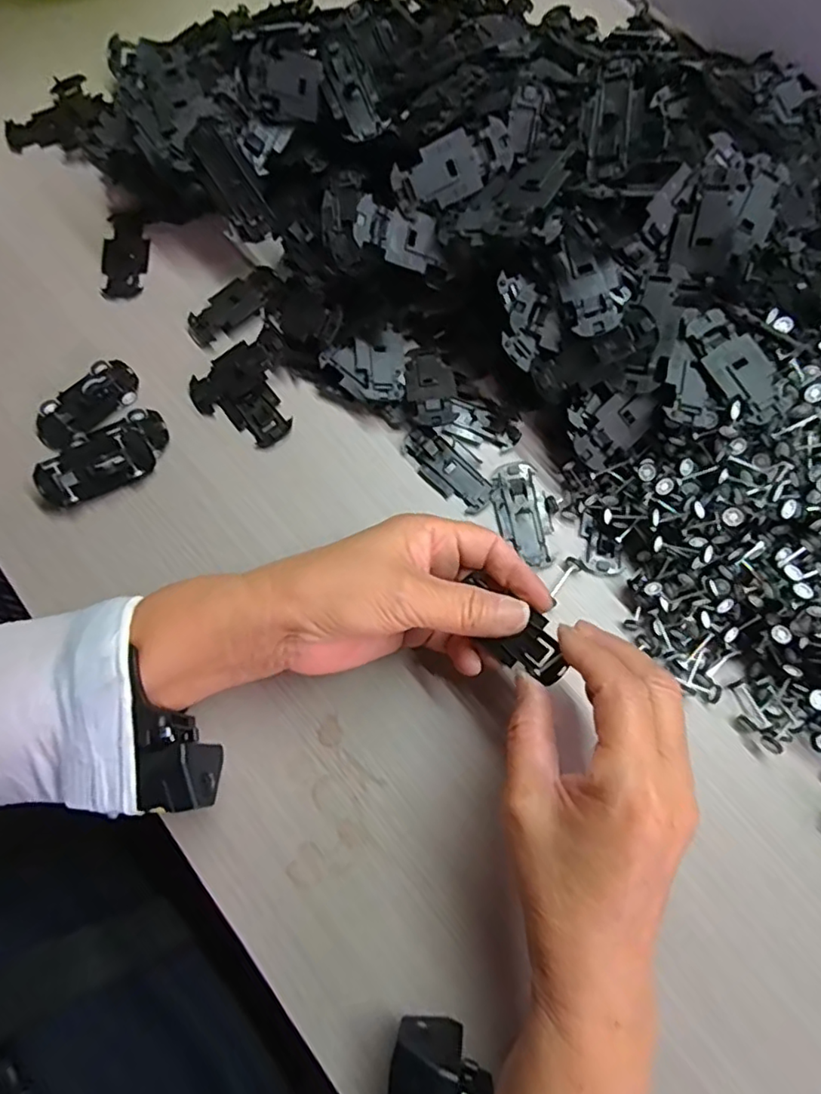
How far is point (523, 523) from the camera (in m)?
0.349
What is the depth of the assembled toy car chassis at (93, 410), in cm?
36.3
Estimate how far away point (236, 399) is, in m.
0.362
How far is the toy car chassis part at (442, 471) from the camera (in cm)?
35.9
